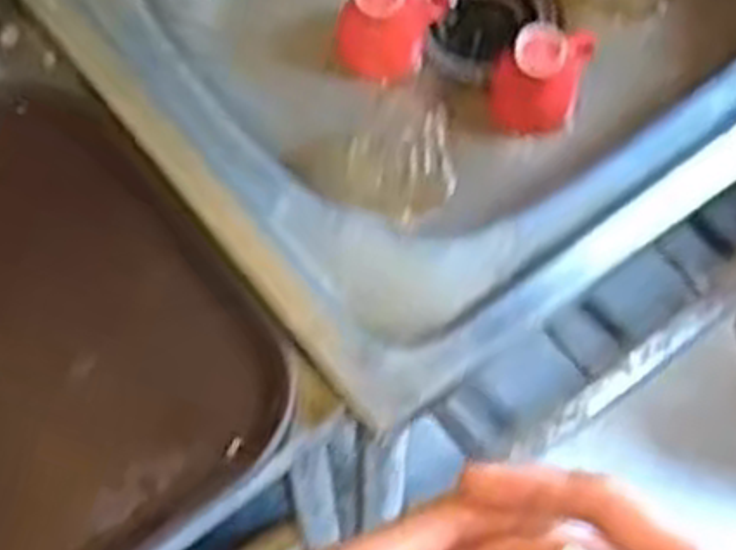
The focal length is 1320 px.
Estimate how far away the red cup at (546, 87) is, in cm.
94.0
